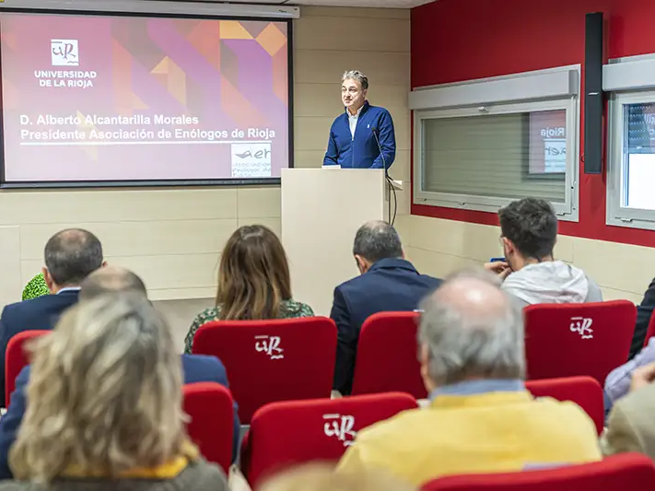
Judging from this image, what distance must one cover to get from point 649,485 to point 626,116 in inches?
176

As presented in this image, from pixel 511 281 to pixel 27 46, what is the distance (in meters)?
5.05

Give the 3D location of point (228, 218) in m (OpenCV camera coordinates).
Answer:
(-0.87, -0.24, 7.88)

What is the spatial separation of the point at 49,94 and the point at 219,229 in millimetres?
1823

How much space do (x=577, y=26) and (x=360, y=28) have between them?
2522mm

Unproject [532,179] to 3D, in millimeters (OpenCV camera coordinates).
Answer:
(1551, -501, 6717)

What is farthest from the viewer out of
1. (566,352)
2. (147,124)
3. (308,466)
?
(147,124)

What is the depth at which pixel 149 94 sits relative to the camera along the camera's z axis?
750 centimetres

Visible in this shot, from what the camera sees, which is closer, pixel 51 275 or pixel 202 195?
pixel 51 275

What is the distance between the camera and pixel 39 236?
24.3 ft

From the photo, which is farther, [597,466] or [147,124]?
[147,124]

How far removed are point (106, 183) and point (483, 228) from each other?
3.15 meters

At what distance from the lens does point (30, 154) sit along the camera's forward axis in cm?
728

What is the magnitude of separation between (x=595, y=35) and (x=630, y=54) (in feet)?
1.04

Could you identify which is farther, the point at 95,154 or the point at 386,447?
the point at 95,154

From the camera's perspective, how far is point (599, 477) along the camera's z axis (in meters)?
1.48

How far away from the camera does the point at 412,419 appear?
1.60 m

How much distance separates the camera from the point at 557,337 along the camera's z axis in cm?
322

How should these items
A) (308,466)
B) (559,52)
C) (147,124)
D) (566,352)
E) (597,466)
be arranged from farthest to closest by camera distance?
(147,124), (559,52), (566,352), (597,466), (308,466)

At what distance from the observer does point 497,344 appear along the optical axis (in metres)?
1.66

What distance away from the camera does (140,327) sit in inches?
55.7

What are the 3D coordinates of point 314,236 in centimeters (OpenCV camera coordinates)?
(-9, -6, 615)

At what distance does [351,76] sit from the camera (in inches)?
261
